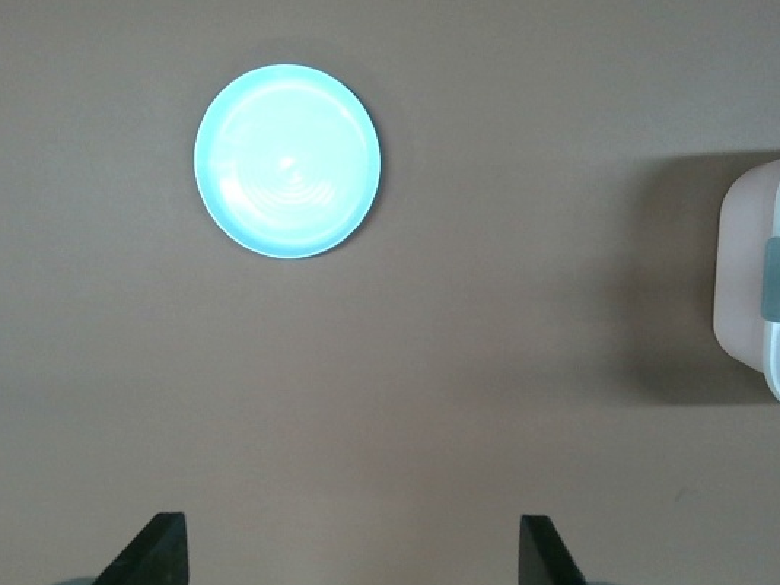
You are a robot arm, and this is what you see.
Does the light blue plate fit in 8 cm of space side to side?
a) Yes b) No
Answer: b
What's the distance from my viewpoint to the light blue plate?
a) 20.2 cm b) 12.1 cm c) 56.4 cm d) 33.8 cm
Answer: c
